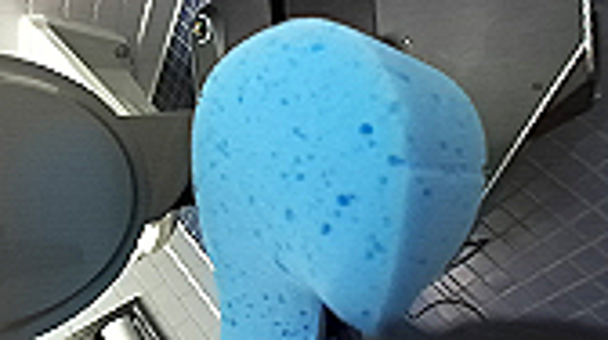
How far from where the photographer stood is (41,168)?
0.463ft

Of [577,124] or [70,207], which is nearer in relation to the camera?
[70,207]

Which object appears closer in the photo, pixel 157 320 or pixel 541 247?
pixel 541 247

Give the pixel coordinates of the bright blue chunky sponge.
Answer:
(334, 171)

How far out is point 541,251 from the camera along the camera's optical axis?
668 mm

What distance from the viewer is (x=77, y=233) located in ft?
0.513

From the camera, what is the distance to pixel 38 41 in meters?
0.852

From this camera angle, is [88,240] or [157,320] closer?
[88,240]

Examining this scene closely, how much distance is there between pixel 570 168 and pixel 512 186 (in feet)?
0.331

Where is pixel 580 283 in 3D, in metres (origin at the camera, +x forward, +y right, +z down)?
(0.642, 0.585, 0.228)

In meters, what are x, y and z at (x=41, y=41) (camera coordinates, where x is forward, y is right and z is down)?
(0.846, -0.685, -0.355)

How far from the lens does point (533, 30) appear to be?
359mm

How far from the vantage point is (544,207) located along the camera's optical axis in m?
0.645

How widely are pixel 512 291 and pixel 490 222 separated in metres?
0.168

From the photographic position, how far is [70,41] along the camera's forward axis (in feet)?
3.011

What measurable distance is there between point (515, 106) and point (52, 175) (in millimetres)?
451

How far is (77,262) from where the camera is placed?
0.161 m

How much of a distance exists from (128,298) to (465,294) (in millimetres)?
1107
